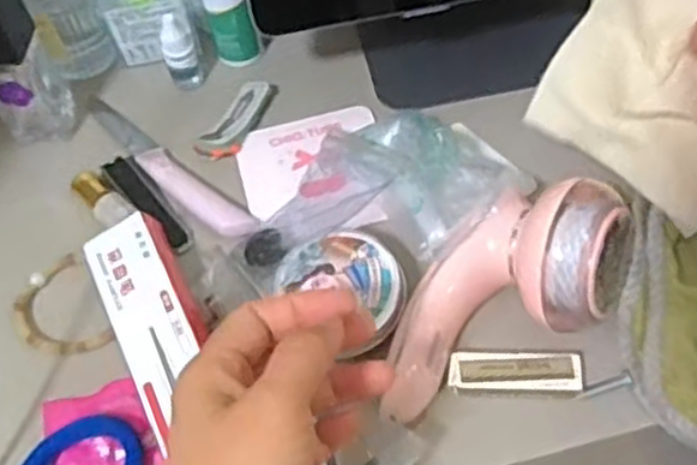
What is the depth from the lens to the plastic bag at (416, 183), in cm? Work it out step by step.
Edge pixels: (299, 186), (535, 184)
Real span across the view ≈ 13.2 cm
Span in the image = √((535 - 299)² + (186 - 184)²) = 236 px
Focal length ≈ 840 px
Distance from the camera = focal length × real span / span in the image = 840 × 13.2 / 236 = 47.0 cm
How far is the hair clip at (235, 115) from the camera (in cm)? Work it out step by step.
Edge pixels: (271, 83), (206, 157)
Real span across the view ≈ 6.1 cm
Span in the image = √((271 - 206)² + (157 - 83)²) = 98 px
Distance from the camera = focal length × real span / span in the image = 840 × 6.1 / 98 = 52.3 cm
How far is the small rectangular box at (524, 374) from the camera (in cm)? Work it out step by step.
Edge pixels: (448, 372), (583, 374)
Real span across the view ≈ 6.9 cm
Span in the image = √((583 - 448)² + (374 - 372)²) = 135 px
Distance from the camera = focal length × real span / span in the image = 840 × 6.9 / 135 = 42.9 cm
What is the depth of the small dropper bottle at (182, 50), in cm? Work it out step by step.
Edge pixels: (174, 12), (188, 89)
Real span across the view ≈ 4.9 cm
Span in the image = √((188 - 174)² + (89 - 12)²) = 78 px
Distance from the camera = focal length × real span / span in the image = 840 × 4.9 / 78 = 52.8 cm
